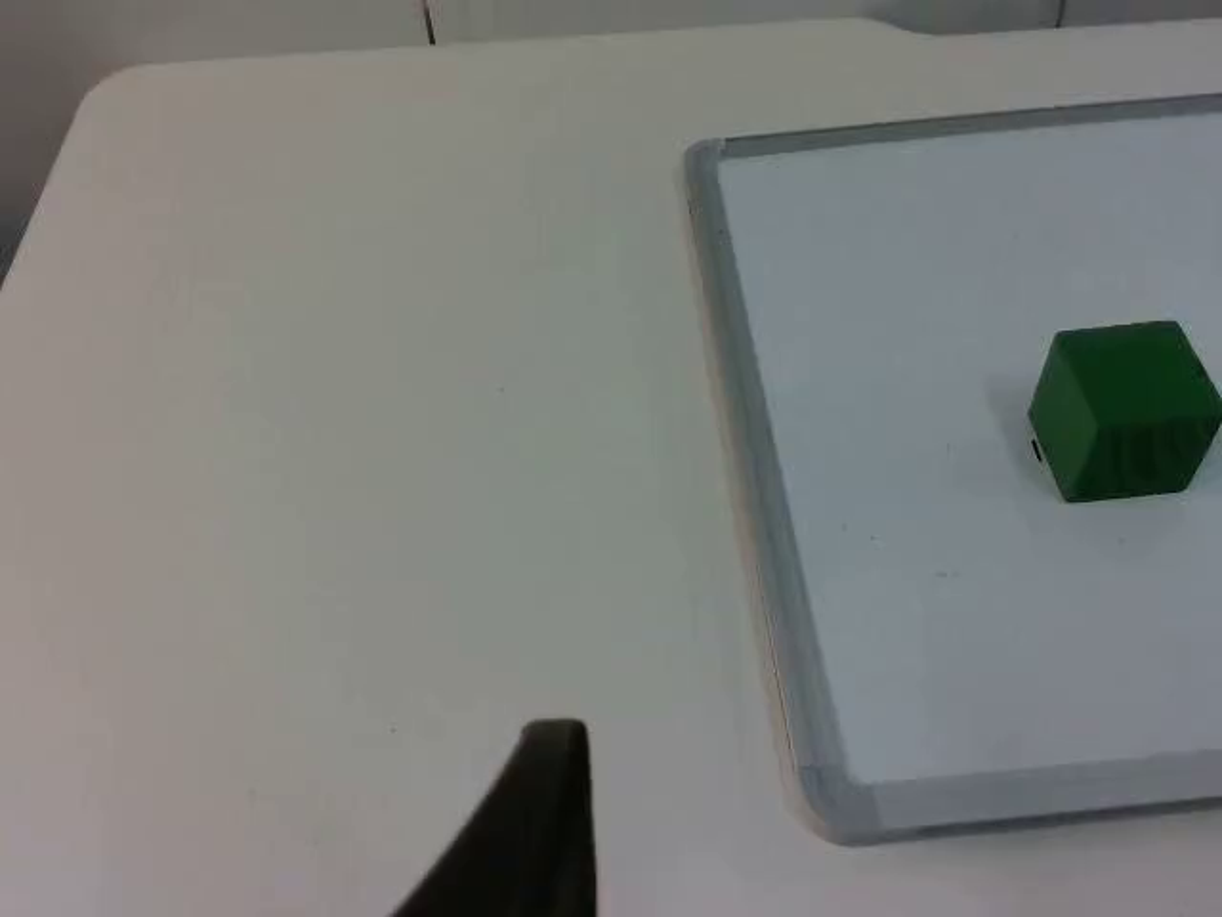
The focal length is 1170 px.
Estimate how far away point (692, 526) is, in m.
0.478
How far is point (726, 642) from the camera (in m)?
0.442
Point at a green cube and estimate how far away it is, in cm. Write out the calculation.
Position in the image: (1127, 409)
Edges: (1116, 325), (1134, 496)
Size in the image = sqrt((1134 - 1116)^2 + (496 - 325)^2) = 172 px
Actual size: about 6.7 cm
Depth = focal length * actual size / size in the image = 1170 * 6.7 / 172 = 45.6 cm
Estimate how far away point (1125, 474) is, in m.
0.456
